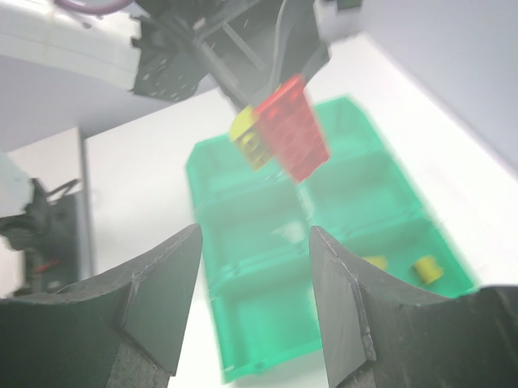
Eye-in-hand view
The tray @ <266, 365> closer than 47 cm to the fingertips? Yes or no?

yes

